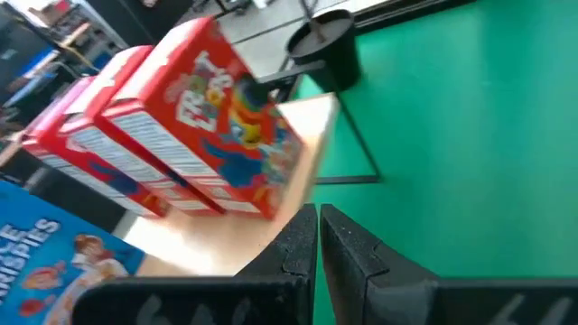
1. How far is the spot at pixel (491, 123) from me, looking through this camera, in millimetres? A rough figure will do.
337
2. How far is the spot at pixel (221, 15) from me, looking through this camera, in millimetres? A rough figure will do.
4494
3. How far is the spot at pixel (545, 51) from me, looking through this camera, in millimetres? A rough figure will do.
360
4. How far is the spot at pixel (364, 22) from me, looking through this camera, in millimetres? A rough figure will do.
597
5. How far is the spot at pixel (0, 130) from me, looking through this camera, in millimetres? A rough figure will do.
2339
